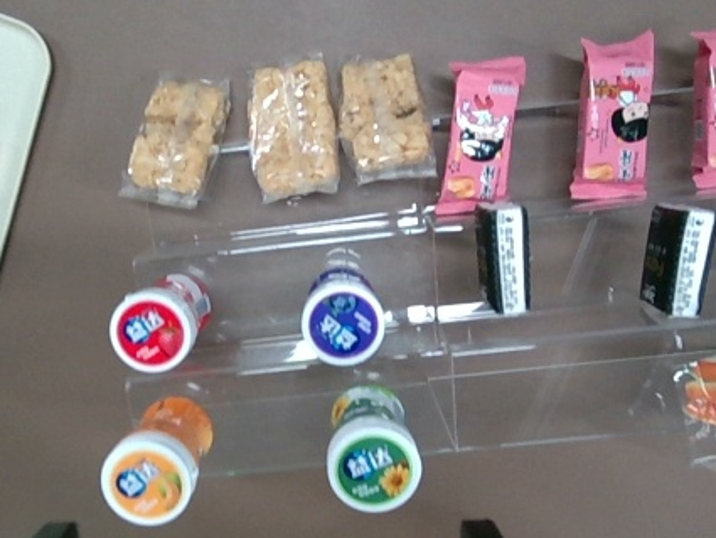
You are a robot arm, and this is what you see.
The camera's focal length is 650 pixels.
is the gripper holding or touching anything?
Nothing
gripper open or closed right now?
Open, dark tips spread apart
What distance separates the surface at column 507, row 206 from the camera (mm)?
450 mm
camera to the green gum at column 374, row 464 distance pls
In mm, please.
374 mm
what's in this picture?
A clear tiered display rack on a brown-grey surface holds wrapped crispy snack blocks, pink snack packets, small black boxes and white-rimmed gum bottles with red, blue, orange and green labels, with part of a pale tray at the left edge.
